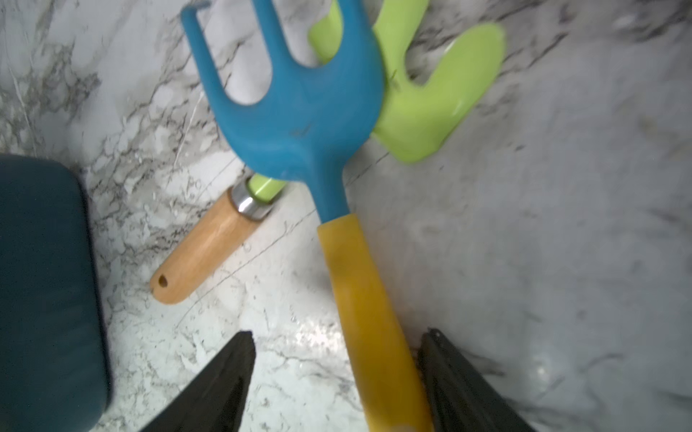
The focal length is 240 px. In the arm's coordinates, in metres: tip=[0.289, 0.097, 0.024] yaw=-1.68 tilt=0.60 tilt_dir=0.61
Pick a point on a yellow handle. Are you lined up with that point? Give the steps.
Yellow handle: at (387, 381)
Spot straight below the gripper: (354, 325)
Offset right in the picture ≈ 0.021 m
Offset up in the picture ≈ -0.002 m
Picture right, in the arm's axes = (cos(yaw), sin(yaw)) = (cos(-1.68), sin(-1.68)) = (-0.109, -0.994)
Picture up, in the arm's axes = (-sin(yaw), cos(yaw)) = (0.994, -0.109)
Move = offset right * picture right + offset up * picture up = 0.021 * (-0.109, -0.994) + (-0.002) * (0.994, -0.109) = (-0.004, -0.021) m
Target = tip + move = (0.289, 0.097) + (-0.004, -0.021) = (0.285, 0.076) m
Length of the move = sqrt((-0.004)^2 + (-0.021)^2) = 0.021 m
Lined up (within 0.02 m)? 0.021 >= 0.02, so no
